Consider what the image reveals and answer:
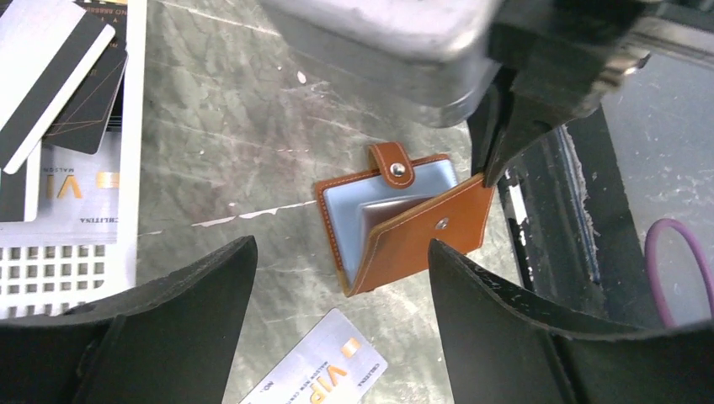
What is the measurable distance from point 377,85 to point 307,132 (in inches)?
7.16

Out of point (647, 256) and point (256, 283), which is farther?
point (647, 256)

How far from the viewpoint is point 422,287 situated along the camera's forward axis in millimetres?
253

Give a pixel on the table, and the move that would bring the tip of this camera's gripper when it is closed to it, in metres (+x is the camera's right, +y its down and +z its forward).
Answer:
(253, 109), offset (-0.060, -0.078, 0.084)

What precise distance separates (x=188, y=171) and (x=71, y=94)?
2.59 inches

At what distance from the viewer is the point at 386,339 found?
0.241 metres

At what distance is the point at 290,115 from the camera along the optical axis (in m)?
0.240

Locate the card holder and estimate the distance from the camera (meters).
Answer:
(412, 236), 0.188 meters

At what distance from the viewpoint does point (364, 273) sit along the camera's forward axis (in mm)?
193

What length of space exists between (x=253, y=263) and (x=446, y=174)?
155mm

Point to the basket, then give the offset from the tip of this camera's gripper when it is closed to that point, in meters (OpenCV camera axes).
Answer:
(66,269), offset (-0.149, 0.018, 0.043)

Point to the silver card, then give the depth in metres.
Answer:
(317,374), 0.224 metres

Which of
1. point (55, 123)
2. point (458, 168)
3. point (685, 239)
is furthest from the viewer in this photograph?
point (685, 239)

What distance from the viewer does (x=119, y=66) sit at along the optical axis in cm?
17.5

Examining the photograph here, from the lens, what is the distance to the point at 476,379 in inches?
3.54

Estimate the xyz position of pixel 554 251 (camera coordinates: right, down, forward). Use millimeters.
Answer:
(159, 38, 289)

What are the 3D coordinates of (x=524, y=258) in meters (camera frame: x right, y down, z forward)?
(0.131, 0.042, 0.282)

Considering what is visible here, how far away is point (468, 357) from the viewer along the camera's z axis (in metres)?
0.097

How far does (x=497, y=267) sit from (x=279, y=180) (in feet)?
0.567

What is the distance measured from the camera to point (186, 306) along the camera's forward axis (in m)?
0.089

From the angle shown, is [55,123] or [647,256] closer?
[55,123]
